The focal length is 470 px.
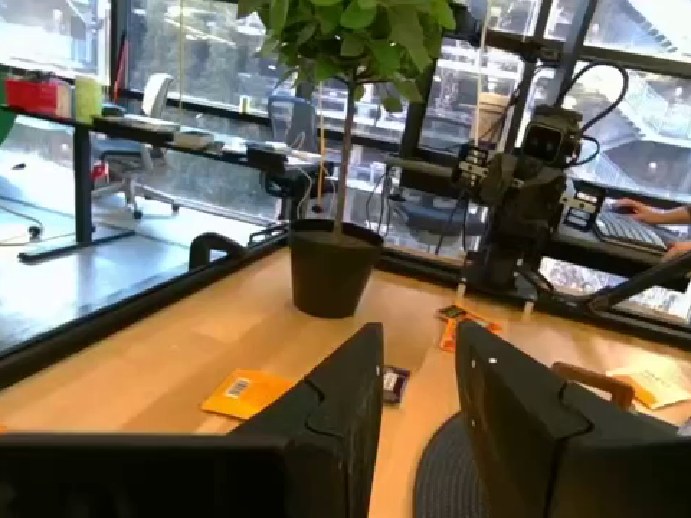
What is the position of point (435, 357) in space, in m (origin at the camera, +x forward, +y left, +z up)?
(0.526, -0.103, -0.113)

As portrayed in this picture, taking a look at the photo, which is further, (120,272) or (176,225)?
(176,225)

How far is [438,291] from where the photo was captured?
728 mm

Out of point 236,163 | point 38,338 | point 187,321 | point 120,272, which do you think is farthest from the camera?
point 120,272

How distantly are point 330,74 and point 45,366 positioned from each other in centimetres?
37.1

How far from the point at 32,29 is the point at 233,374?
14.295 feet

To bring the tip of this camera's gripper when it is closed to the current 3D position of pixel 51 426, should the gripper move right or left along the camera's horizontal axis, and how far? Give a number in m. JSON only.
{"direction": "left", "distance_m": 0.223}

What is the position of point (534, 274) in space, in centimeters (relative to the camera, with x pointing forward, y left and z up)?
(73.7, -30.8, -2.5)

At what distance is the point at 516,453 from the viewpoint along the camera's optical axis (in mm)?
75

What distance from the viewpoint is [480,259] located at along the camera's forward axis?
80.1 centimetres

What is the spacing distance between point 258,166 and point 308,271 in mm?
1729

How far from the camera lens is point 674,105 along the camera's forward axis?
2.92 meters

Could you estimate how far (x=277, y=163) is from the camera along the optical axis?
7.104 feet

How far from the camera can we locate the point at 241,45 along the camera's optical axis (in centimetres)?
336.1

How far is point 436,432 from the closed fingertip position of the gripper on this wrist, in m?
0.33

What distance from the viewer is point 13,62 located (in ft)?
12.39

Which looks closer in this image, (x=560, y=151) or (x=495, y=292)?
(x=560, y=151)

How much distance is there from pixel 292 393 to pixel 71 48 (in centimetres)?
443.8

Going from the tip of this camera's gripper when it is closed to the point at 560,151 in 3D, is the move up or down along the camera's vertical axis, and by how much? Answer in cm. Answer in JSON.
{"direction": "up", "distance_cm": 15.5}

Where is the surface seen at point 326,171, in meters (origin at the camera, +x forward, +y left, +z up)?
(2.525, 0.099, 0.466)

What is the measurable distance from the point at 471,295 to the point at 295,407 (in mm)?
699

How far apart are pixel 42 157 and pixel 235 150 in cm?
247.9

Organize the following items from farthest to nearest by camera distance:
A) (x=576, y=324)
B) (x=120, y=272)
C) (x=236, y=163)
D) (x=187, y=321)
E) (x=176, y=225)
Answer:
(x=176, y=225) → (x=120, y=272) → (x=236, y=163) → (x=576, y=324) → (x=187, y=321)

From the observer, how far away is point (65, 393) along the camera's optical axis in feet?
1.22

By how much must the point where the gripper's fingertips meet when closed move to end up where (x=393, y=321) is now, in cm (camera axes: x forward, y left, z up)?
(48.9, -4.5, -6.0)

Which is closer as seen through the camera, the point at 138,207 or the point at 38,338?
the point at 38,338

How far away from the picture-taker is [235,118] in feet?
11.41
